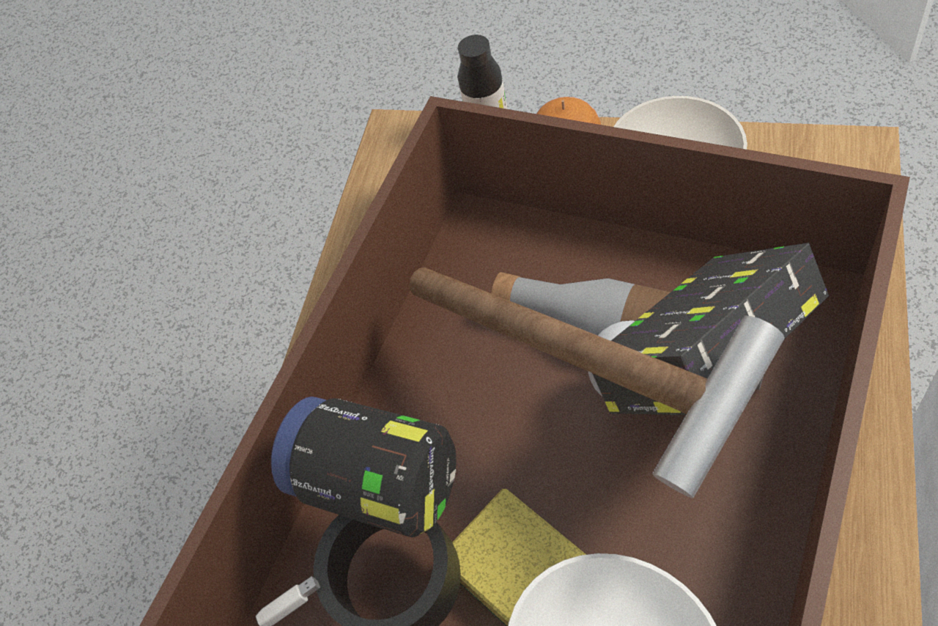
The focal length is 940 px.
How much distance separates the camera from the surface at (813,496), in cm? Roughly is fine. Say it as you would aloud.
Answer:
Seventy-one centimetres
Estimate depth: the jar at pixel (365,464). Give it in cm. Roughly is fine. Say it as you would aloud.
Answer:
Sixty-one centimetres
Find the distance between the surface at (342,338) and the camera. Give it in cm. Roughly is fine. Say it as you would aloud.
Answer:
Seventy-six centimetres
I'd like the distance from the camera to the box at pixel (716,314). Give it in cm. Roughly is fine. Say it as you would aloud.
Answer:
Sixty-two centimetres
